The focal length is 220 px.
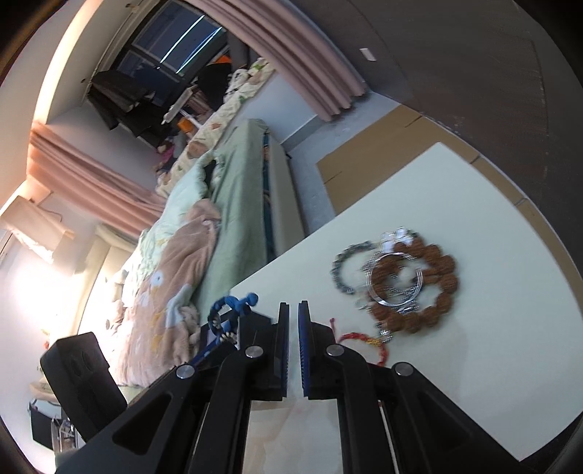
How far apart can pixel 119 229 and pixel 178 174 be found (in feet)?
3.32

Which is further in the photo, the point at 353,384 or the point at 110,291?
the point at 110,291

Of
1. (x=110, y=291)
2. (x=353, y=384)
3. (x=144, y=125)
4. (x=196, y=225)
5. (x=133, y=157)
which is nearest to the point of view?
(x=353, y=384)

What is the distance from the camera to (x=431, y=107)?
70.7cm

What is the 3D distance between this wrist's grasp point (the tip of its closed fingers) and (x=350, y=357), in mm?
59

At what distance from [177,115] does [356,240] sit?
2026 mm

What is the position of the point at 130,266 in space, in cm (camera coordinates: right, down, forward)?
(-116.2, 12.1, 131.5)

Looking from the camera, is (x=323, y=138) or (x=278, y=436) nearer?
(x=278, y=436)

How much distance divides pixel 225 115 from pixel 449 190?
5.477 ft

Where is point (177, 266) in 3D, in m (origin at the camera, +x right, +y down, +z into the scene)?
(-0.322, 0.046, 0.575)

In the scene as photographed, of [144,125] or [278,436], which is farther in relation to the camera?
[144,125]

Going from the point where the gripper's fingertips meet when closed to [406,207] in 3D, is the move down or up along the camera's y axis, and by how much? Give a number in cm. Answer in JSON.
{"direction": "up", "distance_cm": 8.8}

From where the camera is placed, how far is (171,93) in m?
1.85

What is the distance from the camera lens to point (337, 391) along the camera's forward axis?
0.220 feet

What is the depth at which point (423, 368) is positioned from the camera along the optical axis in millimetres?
152

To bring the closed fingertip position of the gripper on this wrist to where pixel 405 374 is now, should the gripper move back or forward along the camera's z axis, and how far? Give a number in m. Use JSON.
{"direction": "back", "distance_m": 0.066}

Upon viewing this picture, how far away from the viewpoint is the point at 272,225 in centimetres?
79.4

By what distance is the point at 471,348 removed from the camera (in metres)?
0.13

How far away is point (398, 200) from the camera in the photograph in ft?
0.83

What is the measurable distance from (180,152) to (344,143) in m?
1.68

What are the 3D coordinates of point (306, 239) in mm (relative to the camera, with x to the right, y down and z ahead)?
(24, -16, 343)

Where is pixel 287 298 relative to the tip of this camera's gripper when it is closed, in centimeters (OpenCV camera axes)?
(-0.6, 3.2, 18.4)

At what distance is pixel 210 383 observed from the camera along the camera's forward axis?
69 mm

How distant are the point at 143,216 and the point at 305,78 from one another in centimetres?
189.2

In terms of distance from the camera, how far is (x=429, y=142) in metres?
0.78

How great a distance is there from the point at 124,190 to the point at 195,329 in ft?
6.29

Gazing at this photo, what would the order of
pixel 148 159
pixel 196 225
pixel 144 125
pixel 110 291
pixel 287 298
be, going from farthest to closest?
pixel 148 159, pixel 144 125, pixel 110 291, pixel 196 225, pixel 287 298
